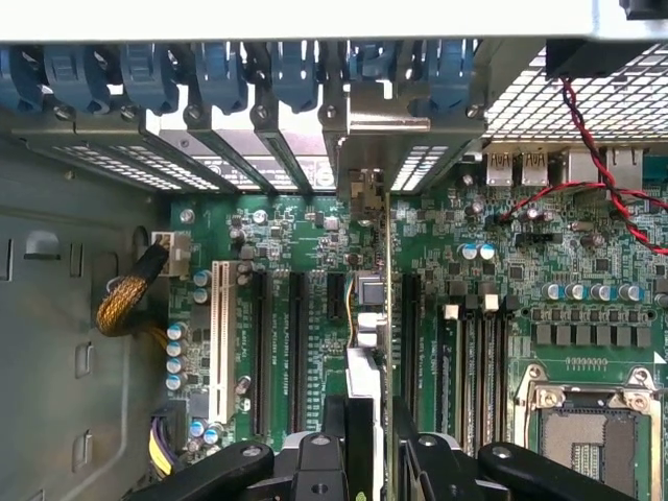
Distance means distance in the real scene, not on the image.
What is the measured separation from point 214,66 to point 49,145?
7.0 centimetres

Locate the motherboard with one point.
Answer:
(292, 239)

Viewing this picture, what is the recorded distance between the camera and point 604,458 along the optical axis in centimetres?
21.7

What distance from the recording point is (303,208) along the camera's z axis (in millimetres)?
231

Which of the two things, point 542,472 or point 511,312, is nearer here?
point 542,472

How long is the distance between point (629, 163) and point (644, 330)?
8.9 cm

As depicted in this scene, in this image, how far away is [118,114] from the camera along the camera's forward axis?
0.402 ft

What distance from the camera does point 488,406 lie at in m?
0.22

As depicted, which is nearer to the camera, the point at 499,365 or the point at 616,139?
the point at 616,139

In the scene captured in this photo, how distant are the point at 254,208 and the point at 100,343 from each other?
4.02 inches

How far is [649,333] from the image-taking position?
0.702 feet

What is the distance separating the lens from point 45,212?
0.15 m

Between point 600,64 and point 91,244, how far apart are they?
7.51 inches

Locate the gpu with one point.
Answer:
[388, 303]

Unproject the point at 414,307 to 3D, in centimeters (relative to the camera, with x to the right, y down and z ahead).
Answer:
(4.4, 2.8, 22.2)

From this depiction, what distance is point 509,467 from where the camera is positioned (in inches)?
3.44

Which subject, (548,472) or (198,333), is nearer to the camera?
(548,472)

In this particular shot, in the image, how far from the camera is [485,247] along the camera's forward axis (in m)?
0.22

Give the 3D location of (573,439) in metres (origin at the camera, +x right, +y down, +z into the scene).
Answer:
(0.129, 0.099, 0.218)
